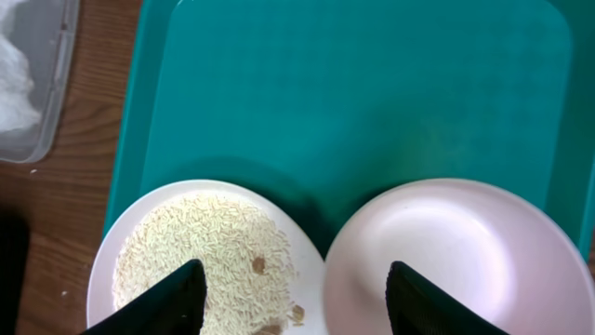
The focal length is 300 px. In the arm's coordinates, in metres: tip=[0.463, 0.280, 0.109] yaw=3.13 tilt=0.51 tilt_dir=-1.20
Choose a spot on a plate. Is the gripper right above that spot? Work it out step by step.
Plate: at (296, 244)
Spot straight below the gripper: (328, 224)
Gap right in the image ≈ -0.019 m
Gap up in the image ≈ -0.011 m
Image right, in the arm's axes = (cos(yaw), sin(yaw)) = (cos(3.13), sin(3.13)) = (-1.000, 0.012)
Image up, in the arm's axes = (-sin(yaw), cos(yaw)) = (-0.012, -1.000)
Move = gap right × image right + gap up × image up = -0.019 × (-1.000, 0.012) + (-0.011) × (-0.012, -1.000) = (0.019, 0.011) m
New position = tip + move = (0.463, 0.280) + (0.019, 0.011) = (0.482, 0.291) m
Length of the move = √(0.019² + 0.011²) = 0.022 m
Lined up (within 0.02 m)? 0.022 ≥ 0.02, so no
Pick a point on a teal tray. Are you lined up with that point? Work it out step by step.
Teal tray: at (353, 93)
Spot straight below the gripper: (328, 224)
Gap right in the image ≈ 0.016 m
Gap up in the image ≈ 0.087 m
Image right, in the arm's axes = (cos(yaw), sin(yaw)) = (cos(3.13), sin(3.13)) = (-1.000, 0.012)
Image up, in the arm's axes = (-sin(yaw), cos(yaw)) = (-0.012, -1.000)
Move = gap right × image right + gap up × image up = 0.016 × (-1.000, 0.012) + 0.087 × (-0.012, -1.000) = (-0.017, -0.087) m
New position = tip + move = (0.463, 0.280) + (-0.017, -0.087) = (0.446, 0.193) m
Length of the move = √((-0.017)² + (-0.087)²) = 0.089 m
Lined up (within 0.02 m)? 0.089 ≥ 0.02, so no
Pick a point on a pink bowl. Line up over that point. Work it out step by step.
Pink bowl: at (456, 243)
Spot straight below the gripper: (328, 224)
Gap right in the image ≈ 0.077 m
Gap up in the image ≈ -0.007 m
Image right, in the arm's axes = (cos(yaw), sin(yaw)) = (cos(3.13), sin(3.13)) = (-1.000, 0.012)
Image up, in the arm's axes = (-sin(yaw), cos(yaw)) = (-0.012, -1.000)
Move = gap right × image right + gap up × image up = 0.077 × (-1.000, 0.012) + (-0.007) × (-0.012, -1.000) = (-0.077, 0.008) m
New position = tip + move = (0.463, 0.280) + (-0.077, 0.008) = (0.386, 0.288) m
Length of the move = √((-0.077)² + 0.008²) = 0.077 m
Lined up already (within 0.02 m)? 0.077 ≥ 0.02, so no
